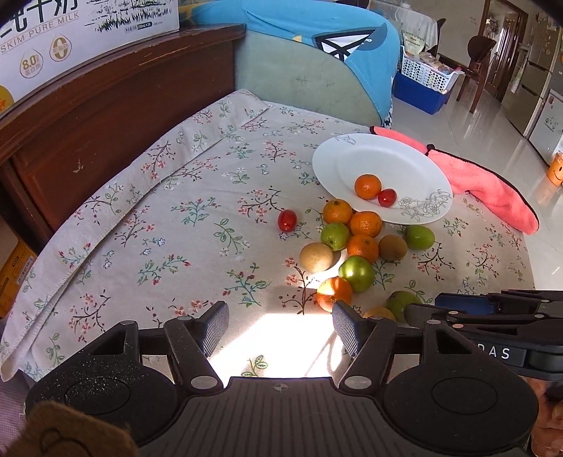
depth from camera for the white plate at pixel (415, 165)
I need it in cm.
The depth is 36.4 centimeters.
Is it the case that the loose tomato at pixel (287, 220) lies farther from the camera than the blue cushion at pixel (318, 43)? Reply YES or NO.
NO
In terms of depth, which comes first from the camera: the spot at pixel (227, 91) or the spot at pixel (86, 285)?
Going with the spot at pixel (86, 285).
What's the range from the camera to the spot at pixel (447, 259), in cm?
I'd say 26.4 centimeters.
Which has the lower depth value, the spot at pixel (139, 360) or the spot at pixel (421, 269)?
The spot at pixel (139, 360) sits closer.
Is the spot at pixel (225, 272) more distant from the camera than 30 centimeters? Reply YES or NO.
NO
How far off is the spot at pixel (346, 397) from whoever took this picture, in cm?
Estimated at 5.4 centimeters.
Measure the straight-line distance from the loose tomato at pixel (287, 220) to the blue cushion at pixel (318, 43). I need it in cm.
I'd say 36.2 centimeters.
